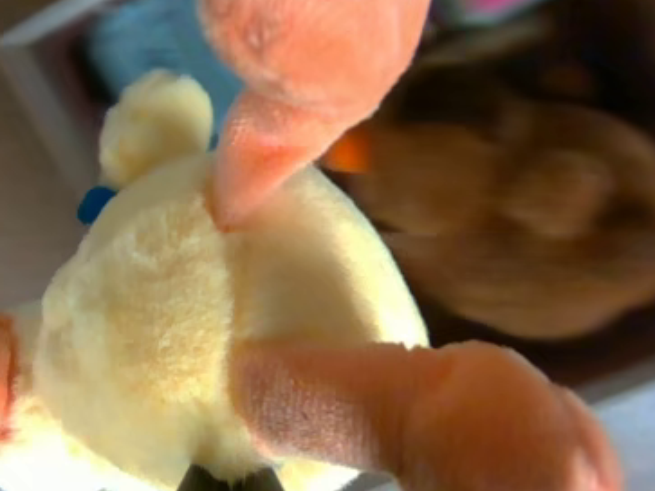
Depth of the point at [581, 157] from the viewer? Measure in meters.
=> about 0.205 m
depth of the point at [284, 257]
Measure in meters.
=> about 0.097 m
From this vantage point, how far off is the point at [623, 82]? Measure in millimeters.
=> about 212 mm
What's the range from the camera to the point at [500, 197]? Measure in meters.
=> about 0.204 m
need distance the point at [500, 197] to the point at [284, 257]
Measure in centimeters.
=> about 12.5 cm
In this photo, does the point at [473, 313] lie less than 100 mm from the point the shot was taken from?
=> no
